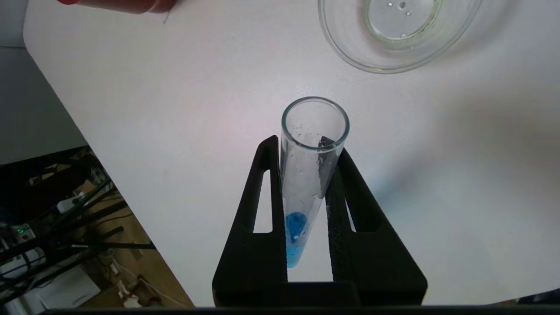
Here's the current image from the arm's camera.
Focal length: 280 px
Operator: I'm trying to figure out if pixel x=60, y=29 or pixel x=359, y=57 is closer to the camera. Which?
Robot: Pixel x=359, y=57.
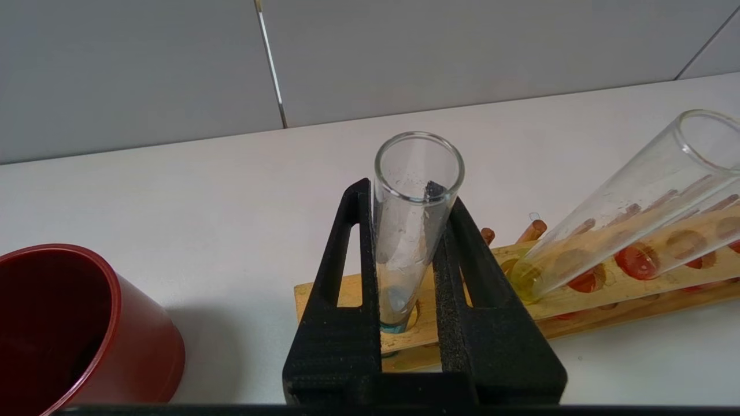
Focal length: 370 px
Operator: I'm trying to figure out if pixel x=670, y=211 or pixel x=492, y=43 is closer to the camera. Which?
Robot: Pixel x=670, y=211.
